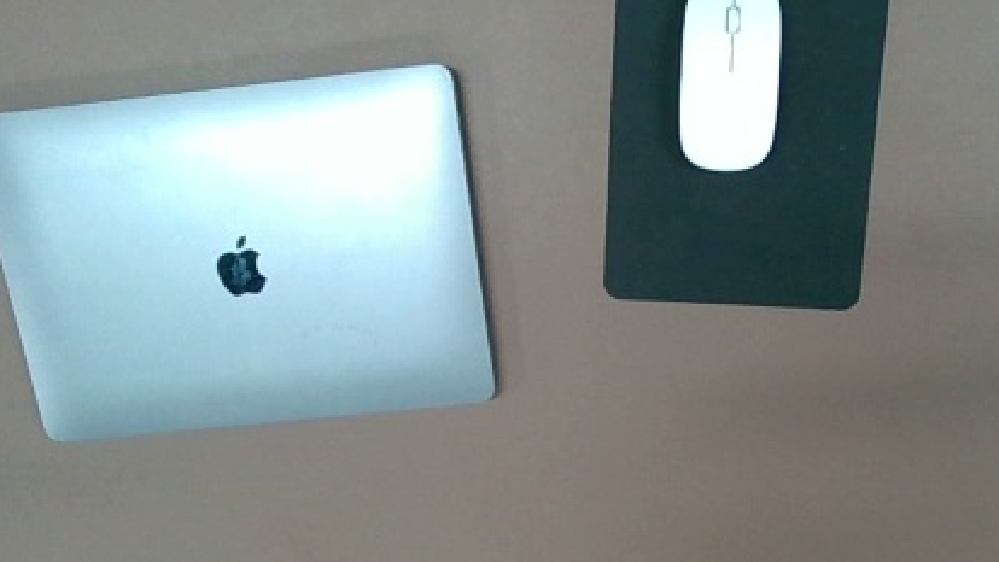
Side to side, the width of the silver laptop at (228,254) is about 21cm.
The real-world distance between the mouse at (732,30) and the silver laptop at (228,254) is approximately 34cm.
The length of the silver laptop at (228,254) is about 31cm.
